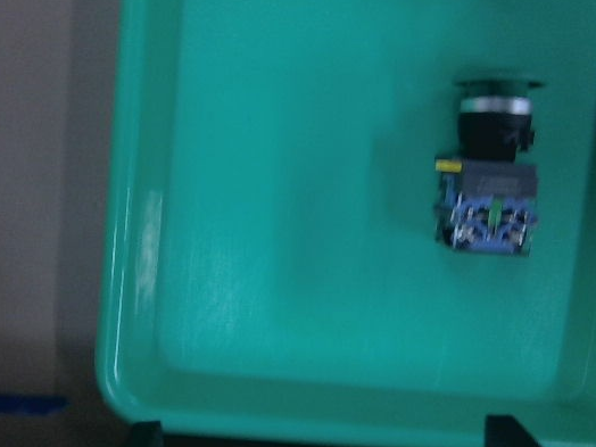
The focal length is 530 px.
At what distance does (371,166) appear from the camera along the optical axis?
9.82 inches

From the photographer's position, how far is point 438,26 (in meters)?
0.25

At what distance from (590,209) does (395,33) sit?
0.13 metres

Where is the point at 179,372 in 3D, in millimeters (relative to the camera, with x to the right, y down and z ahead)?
(-56, 71, 247)

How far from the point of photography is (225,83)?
23.9cm

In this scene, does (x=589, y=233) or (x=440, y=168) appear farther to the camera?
(x=589, y=233)

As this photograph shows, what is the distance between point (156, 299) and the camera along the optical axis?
0.24m

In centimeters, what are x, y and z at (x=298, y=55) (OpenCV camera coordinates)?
(0.0, -7.6, 24.1)

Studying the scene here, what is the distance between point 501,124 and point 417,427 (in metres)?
0.14

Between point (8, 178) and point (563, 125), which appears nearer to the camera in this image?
point (8, 178)

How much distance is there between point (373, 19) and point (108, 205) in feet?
0.47

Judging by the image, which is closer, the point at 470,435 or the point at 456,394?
the point at 470,435

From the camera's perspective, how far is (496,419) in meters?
0.14

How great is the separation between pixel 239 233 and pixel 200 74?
7.4 centimetres

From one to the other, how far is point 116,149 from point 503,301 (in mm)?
193

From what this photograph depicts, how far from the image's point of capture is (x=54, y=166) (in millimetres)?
237

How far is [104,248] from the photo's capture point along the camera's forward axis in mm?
221

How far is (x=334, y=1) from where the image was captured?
0.24 metres

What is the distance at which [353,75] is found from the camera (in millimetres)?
245

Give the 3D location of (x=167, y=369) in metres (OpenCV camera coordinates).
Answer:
(-0.061, 0.069, 0.246)

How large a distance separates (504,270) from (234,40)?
16.7 centimetres
